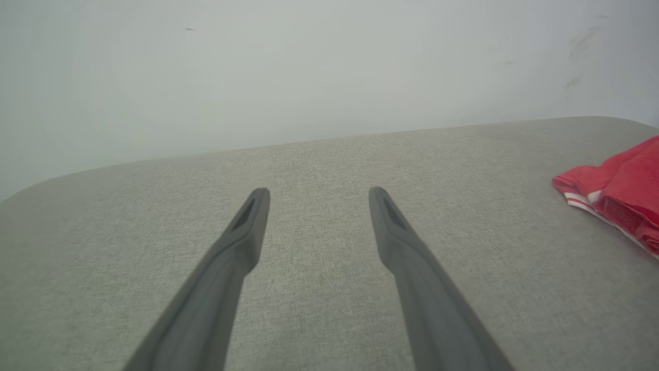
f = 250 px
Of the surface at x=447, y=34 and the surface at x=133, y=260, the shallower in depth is the surface at x=133, y=260.
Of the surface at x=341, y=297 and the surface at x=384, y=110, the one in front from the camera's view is the surface at x=341, y=297.
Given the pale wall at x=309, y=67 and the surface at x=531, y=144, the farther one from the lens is the pale wall at x=309, y=67.
